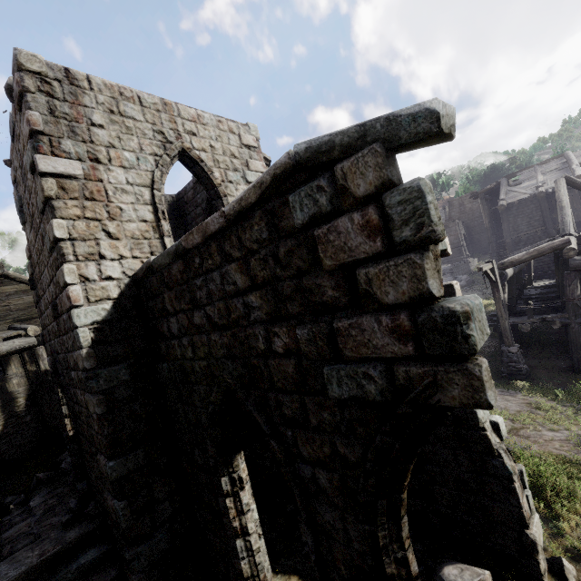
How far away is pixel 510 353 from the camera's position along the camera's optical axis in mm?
11680

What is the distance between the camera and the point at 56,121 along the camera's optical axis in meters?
5.74

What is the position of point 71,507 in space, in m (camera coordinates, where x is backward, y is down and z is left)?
(-7.28, 5.43, 5.50)

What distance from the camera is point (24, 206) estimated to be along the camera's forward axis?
773 cm

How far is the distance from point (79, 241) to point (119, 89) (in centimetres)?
386

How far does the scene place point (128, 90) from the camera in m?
6.88

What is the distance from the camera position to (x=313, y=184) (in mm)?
2623

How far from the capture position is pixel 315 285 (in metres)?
2.83

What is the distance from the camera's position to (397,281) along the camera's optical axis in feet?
7.27

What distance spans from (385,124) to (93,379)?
612 centimetres

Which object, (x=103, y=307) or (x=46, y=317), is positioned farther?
(x=46, y=317)

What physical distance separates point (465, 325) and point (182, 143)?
7998 mm

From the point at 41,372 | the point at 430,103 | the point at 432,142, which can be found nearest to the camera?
the point at 430,103

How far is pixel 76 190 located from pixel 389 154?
6.22 metres

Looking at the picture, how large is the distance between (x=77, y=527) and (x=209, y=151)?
980cm

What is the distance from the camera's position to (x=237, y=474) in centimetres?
479

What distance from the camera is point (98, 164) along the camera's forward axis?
612 centimetres

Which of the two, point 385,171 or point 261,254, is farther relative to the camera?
point 261,254

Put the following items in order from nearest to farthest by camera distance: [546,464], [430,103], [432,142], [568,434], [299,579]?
[430,103] → [432,142] → [299,579] → [546,464] → [568,434]

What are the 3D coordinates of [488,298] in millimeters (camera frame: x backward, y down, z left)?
(-22609, 601, -15438)

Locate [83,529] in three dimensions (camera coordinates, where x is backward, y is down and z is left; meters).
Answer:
(-6.50, 5.35, 4.62)

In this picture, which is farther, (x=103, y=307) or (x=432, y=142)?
(x=103, y=307)

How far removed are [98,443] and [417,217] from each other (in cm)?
699
